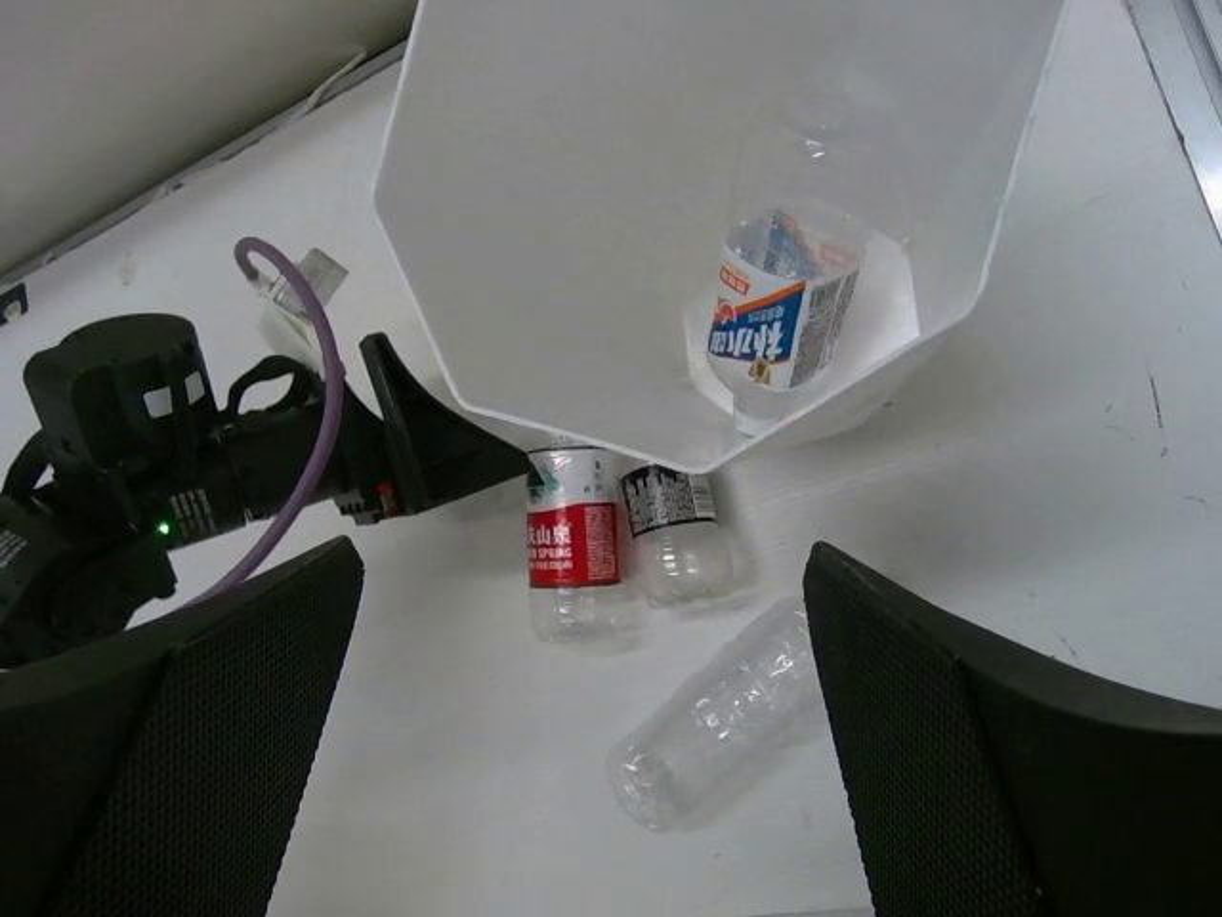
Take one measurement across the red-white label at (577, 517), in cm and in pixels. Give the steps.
Real size ≈ 5.8 cm
Edges: (528, 519), (615, 516)
Size in the image = sqrt((615 - 528)^2 + (519 - 516)^2) = 87 px
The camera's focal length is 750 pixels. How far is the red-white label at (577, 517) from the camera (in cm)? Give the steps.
Depth = focal length * real size / size in the image = 750 * 5.8 / 87 = 50.0 cm
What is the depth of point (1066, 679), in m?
0.081
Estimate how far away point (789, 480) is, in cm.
49.1
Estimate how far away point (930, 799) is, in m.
0.090
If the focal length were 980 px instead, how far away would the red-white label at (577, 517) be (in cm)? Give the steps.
Depth = focal length * real size / size in the image = 980 * 5.8 / 87 = 65.3 cm
